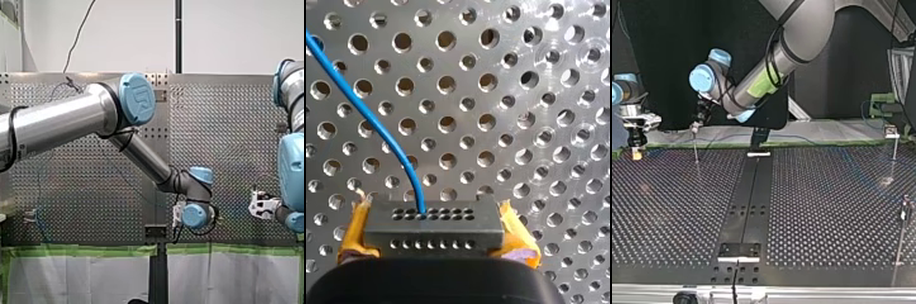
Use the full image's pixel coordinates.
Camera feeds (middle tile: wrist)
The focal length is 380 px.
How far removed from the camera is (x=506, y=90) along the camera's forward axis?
19.0cm

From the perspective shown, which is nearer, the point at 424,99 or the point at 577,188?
the point at 424,99

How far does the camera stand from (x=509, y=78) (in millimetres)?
189

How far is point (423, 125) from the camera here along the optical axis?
191 millimetres

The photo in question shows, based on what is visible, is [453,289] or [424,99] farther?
[424,99]

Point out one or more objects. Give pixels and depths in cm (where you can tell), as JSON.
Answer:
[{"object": "perforated table", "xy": [566, 127], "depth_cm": 20.2}, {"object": "blue cable", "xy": [369, 115]}, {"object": "connector", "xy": [434, 220], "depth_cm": 11.5}]

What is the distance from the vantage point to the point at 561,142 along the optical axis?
20.5 cm

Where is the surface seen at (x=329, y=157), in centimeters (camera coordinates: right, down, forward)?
(-6.5, 0.3, 18.9)

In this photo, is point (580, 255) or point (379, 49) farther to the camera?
point (580, 255)

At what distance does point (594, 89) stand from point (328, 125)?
0.442ft

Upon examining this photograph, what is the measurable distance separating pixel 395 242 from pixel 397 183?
9.0cm

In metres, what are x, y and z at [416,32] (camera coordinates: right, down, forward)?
(-0.019, -0.054, 0.174)

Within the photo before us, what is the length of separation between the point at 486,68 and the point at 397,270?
128 millimetres

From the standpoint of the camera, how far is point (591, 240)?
232 millimetres

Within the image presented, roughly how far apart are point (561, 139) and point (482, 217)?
0.102m

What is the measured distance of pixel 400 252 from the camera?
0.112 meters

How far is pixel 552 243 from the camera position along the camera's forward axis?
232 mm

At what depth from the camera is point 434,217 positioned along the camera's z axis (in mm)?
118
